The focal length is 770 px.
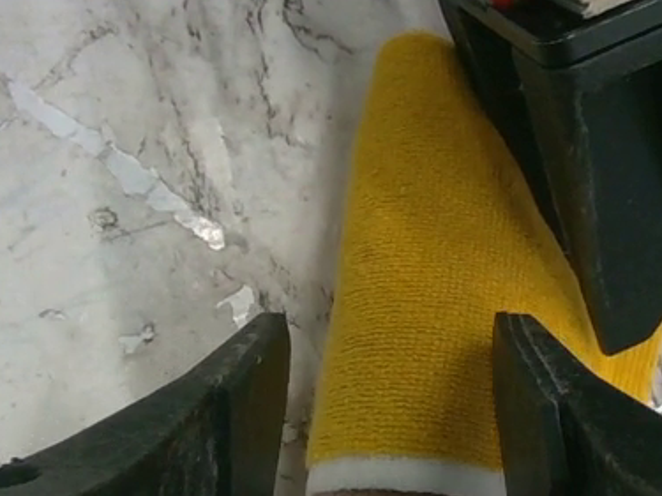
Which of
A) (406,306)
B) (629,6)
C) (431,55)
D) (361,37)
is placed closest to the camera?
(629,6)

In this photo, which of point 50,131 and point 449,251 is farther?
point 50,131

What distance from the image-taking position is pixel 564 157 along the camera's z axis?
5.32 inches

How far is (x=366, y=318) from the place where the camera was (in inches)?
6.48

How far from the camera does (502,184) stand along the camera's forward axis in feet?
0.577

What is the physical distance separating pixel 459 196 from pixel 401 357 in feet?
0.129

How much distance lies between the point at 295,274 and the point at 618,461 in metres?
0.136

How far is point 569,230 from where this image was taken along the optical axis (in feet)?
0.496

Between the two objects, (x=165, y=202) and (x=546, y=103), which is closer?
(x=546, y=103)

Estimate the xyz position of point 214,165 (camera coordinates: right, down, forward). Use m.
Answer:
(-0.029, -0.022, 0.203)

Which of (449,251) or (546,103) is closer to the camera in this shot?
(546,103)

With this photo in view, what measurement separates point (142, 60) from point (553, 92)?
119 mm

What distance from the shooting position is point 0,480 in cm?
7.8

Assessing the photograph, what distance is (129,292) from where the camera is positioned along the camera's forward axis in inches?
7.58

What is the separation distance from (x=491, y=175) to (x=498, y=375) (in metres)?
0.054

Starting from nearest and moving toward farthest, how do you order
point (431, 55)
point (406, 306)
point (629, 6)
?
point (629, 6)
point (406, 306)
point (431, 55)

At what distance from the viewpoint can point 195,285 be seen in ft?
0.645

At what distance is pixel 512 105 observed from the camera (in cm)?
17.8

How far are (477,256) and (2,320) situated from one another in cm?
10.9

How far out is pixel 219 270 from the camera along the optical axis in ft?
0.652

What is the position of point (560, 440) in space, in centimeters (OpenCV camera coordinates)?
(2.6, 2.2, 8.4)

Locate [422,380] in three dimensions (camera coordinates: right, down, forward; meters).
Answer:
(0.019, 0.027, 0.155)
